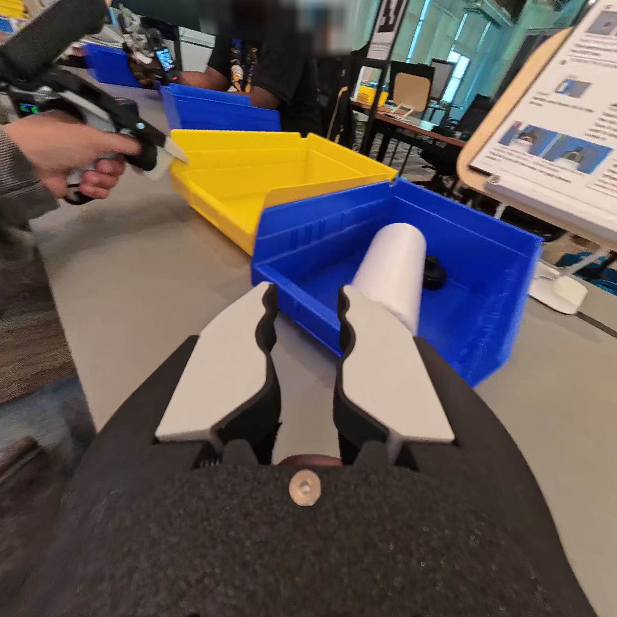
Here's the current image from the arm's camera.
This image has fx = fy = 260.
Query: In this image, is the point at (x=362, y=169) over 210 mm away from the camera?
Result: Yes.
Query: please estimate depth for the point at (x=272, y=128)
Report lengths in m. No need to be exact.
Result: About 0.77 m.
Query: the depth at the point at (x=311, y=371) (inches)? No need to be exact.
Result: About 9 in.
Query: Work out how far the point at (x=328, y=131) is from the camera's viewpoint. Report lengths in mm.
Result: About 1292 mm.
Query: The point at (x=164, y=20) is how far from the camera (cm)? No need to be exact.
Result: About 256 cm.
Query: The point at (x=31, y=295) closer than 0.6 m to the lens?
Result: No.
